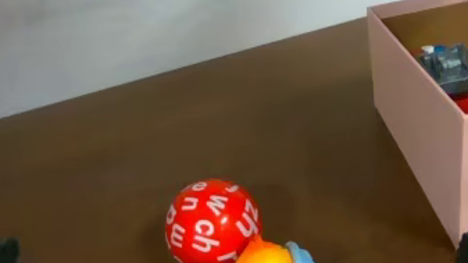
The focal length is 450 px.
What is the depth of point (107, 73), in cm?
62.7
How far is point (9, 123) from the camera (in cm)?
59.9
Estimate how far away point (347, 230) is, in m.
0.32
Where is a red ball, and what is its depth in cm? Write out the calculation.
Location: (213, 223)
Opposite edges: (165, 224), (260, 224)
Apparent size = 260 - 165 = 95 px
Real size ≈ 6.0 cm
Depth = focal length × real size / apparent size = 450 × 6.0 / 95 = 28.4 cm
